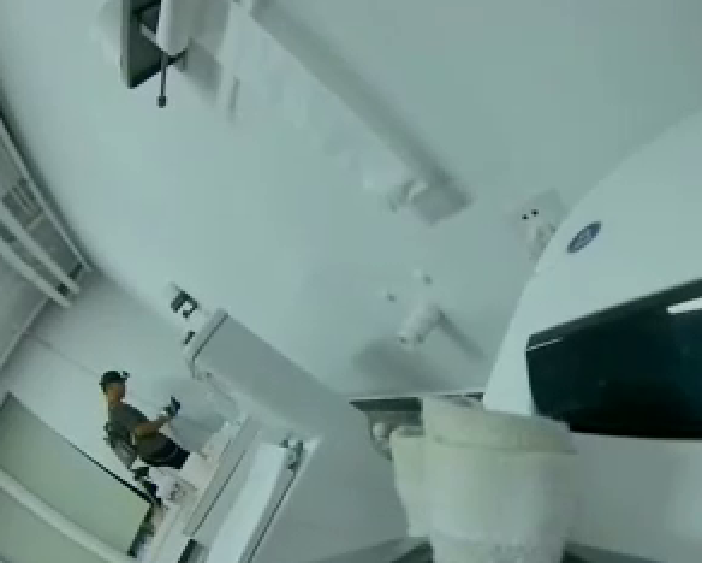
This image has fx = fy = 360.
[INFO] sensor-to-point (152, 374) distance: 3805 mm
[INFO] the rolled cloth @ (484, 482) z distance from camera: 71 mm
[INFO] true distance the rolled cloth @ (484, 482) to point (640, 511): 61 mm
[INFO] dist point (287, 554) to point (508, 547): 801 mm
